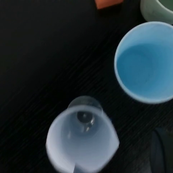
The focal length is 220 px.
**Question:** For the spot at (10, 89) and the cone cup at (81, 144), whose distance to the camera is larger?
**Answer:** the spot at (10, 89)

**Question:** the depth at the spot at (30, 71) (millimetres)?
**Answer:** roughly 313 mm

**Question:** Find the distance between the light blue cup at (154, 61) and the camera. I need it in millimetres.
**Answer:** roughly 299 mm

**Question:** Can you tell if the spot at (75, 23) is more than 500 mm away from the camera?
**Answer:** no

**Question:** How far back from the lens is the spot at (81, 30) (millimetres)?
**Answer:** roughly 313 mm

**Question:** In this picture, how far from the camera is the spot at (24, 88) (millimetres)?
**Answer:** roughly 312 mm

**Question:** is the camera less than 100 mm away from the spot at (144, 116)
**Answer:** no

